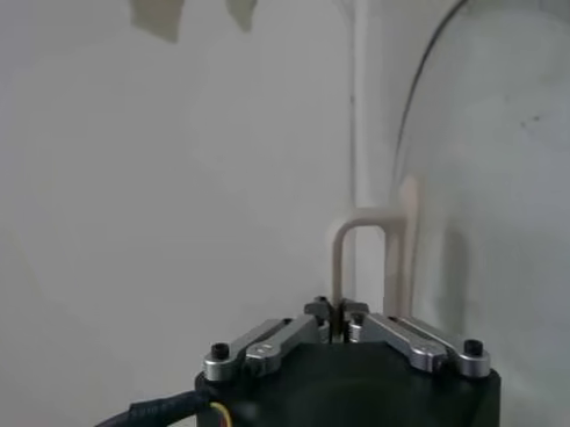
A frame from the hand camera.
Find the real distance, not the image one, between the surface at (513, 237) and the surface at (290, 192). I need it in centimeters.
46.7 centimeters.
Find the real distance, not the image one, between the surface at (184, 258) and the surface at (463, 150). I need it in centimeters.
52.4 centimeters.
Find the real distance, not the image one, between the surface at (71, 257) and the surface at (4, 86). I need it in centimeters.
27.1 centimeters.
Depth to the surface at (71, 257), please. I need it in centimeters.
64.6 centimeters.
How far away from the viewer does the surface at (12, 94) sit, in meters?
0.595 meters.
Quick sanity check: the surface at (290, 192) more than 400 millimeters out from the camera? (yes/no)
Yes.
